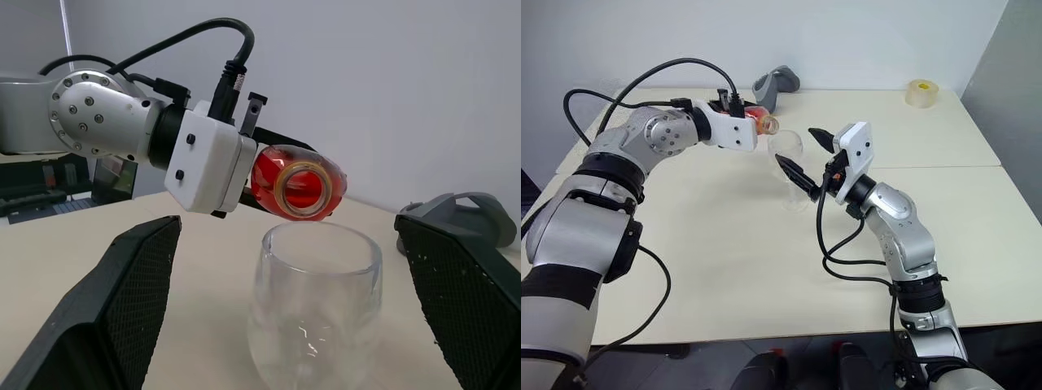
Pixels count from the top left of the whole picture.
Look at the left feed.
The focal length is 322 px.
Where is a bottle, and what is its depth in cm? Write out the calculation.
Position in the image: (295, 183)
Endpoints: (253, 167), (340, 201)
Apparent size = √((340 - 253)² + (201 - 167)²) = 93 px
Actual size ≈ 5.7 cm
Depth = focal length · actual size / apparent size = 322 · 5.7 / 93 = 19.7 cm
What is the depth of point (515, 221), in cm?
54.9
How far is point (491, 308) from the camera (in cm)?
6.3
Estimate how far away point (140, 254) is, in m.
0.070
